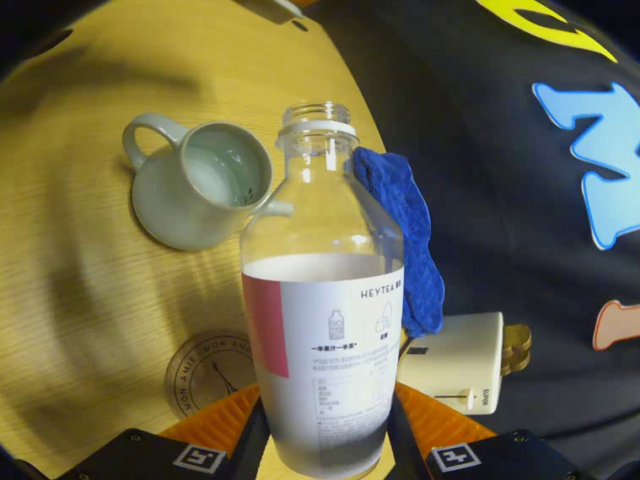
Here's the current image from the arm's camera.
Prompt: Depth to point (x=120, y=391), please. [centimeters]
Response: Estimated at 11.4 centimeters.

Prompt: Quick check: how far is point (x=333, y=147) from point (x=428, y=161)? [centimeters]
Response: About 43.2 centimeters, straight-line.

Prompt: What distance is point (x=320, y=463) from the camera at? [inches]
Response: About 3.2 inches.

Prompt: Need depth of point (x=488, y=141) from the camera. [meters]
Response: It's roughly 0.382 meters from the lens.

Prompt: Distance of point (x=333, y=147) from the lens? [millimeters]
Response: Roughly 96 millimeters.

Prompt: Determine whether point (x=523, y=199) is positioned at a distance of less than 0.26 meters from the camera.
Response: no

